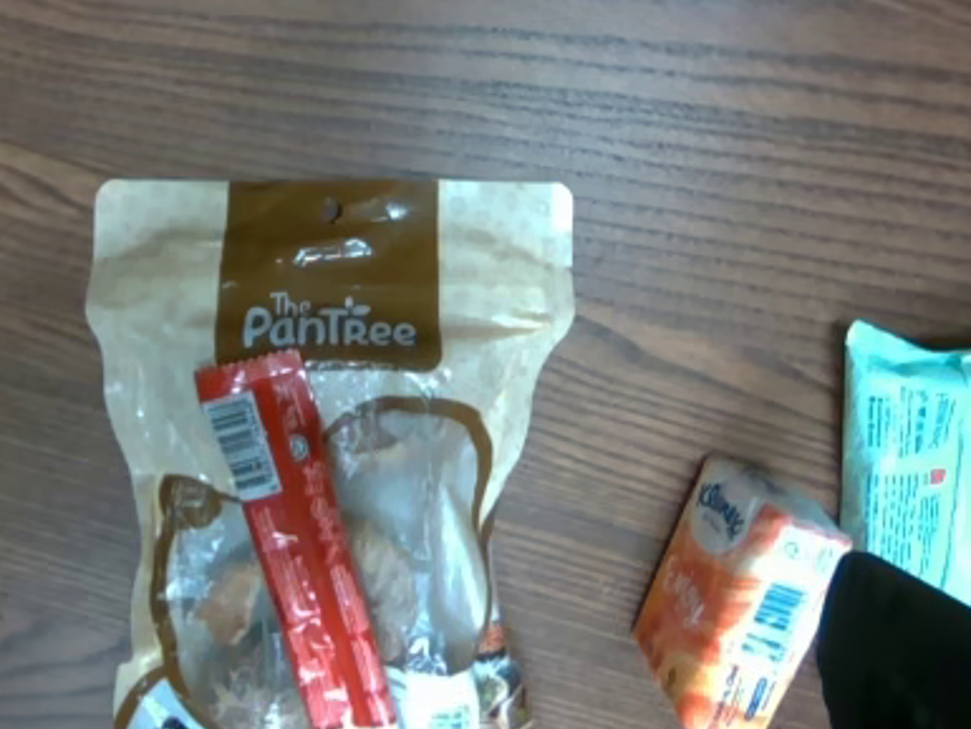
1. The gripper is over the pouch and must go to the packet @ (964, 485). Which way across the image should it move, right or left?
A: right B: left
A
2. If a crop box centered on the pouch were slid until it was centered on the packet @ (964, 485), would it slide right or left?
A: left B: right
B
